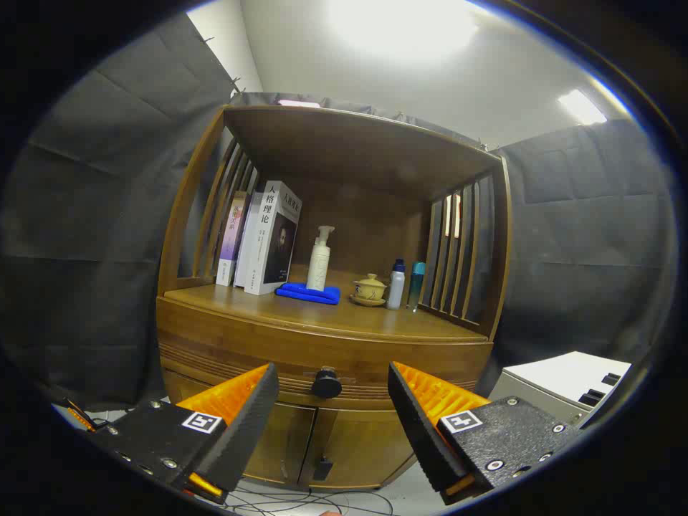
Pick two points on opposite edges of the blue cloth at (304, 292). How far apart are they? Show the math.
Real span ≈ 13.2 cm
Edge pixels: (277, 289), (340, 296)
Span in pixels = √((340 − 277)² + (296 − 289)²) = 63 px
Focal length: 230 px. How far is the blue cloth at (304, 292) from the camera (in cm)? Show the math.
Distance from the camera = focal length × real span / span in pixels = 230 × 13.2 / 63 = 48.2 cm
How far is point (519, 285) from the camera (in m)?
0.867
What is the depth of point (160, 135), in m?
0.697
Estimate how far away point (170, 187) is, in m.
0.793
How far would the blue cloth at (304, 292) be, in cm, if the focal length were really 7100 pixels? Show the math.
Distance from the camera = focal length × real span / span in pixels = 7100 × 13.2 / 63 = 1487.6 cm
